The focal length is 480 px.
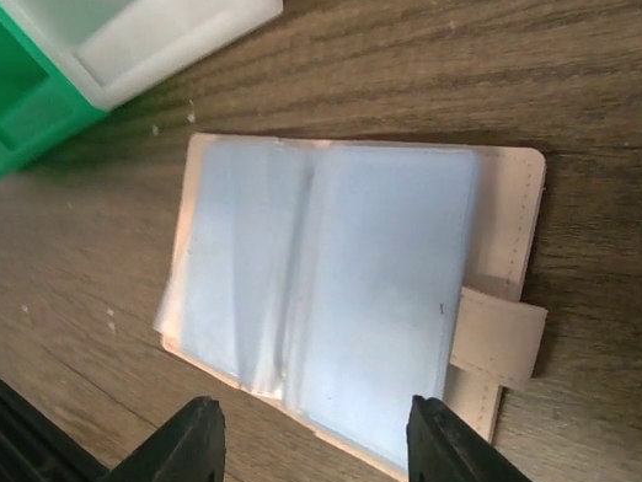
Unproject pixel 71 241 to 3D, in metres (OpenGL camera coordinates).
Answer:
(-0.168, 0.000, -0.318)

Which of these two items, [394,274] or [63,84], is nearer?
[394,274]

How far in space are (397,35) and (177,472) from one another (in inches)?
5.81

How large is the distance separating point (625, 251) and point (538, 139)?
0.037m

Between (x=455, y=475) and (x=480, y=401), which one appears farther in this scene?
(x=480, y=401)

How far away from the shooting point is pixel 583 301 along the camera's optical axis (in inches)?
4.83

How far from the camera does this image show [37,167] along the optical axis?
0.365 metres

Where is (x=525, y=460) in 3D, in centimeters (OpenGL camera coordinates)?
(5.5, -5.9, -12.9)

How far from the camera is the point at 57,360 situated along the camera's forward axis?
0.325m

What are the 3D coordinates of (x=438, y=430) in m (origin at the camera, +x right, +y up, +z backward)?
(0.019, -0.031, -0.078)

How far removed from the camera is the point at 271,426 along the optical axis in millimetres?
191

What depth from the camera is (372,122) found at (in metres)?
0.168

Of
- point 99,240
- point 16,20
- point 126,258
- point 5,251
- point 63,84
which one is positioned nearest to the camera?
point 16,20

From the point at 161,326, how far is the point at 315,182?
11.3cm

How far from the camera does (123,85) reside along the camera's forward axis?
8.39 inches

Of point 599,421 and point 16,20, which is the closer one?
point 599,421

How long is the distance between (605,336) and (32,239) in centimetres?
38.4

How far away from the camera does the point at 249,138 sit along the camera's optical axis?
198 millimetres

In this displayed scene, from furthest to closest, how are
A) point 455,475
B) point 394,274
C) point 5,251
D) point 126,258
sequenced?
point 5,251, point 126,258, point 394,274, point 455,475

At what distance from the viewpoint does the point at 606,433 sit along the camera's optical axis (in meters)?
0.117

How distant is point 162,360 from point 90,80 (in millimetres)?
140

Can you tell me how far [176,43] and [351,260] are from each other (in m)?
0.111

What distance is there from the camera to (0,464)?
14.09 inches
